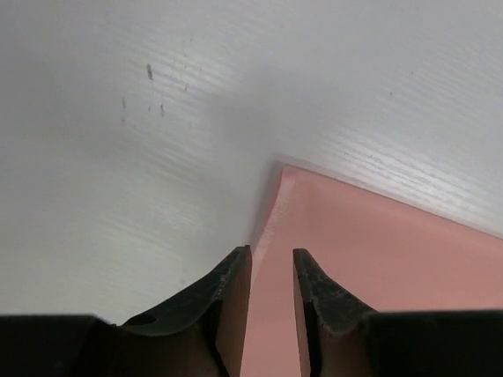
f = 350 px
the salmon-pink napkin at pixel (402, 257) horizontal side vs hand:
Right
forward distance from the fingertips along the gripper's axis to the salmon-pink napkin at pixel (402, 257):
4.3 centimetres
